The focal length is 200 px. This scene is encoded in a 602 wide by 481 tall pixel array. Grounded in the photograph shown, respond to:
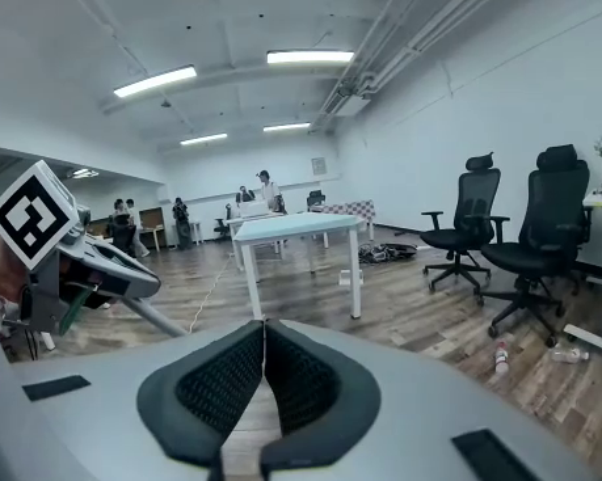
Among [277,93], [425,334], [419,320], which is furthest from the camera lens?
[277,93]

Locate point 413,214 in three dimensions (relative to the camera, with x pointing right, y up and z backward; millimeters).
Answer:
(2114, 454, -3532)

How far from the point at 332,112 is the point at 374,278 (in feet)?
12.52

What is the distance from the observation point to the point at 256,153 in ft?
17.43

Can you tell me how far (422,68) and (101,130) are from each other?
583.1 cm

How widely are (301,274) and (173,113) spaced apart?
435.0 cm

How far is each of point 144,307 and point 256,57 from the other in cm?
404.0

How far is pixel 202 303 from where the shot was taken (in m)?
1.84

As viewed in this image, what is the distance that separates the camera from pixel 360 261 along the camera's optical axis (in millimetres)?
2600

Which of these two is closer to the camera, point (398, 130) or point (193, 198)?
point (398, 130)

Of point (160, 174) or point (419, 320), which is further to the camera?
point (160, 174)

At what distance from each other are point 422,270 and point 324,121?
15.252 feet

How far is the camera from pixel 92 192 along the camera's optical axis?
3.91 m

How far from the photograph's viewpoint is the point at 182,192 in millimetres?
5055

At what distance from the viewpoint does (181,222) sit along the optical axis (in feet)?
15.85

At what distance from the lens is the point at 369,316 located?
4.731 feet

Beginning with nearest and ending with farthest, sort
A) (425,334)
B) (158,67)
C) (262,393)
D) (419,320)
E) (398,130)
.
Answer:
(262,393) → (425,334) → (419,320) → (158,67) → (398,130)

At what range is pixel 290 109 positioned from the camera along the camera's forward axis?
14.737ft

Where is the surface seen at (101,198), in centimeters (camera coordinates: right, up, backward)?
(-591.9, 116.1, -405.7)

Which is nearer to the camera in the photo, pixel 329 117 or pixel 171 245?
pixel 329 117

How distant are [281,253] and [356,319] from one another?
83.60 inches

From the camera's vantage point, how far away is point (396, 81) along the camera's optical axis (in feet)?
9.55

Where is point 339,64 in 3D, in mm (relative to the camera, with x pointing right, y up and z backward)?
(839, 3216, -2913)
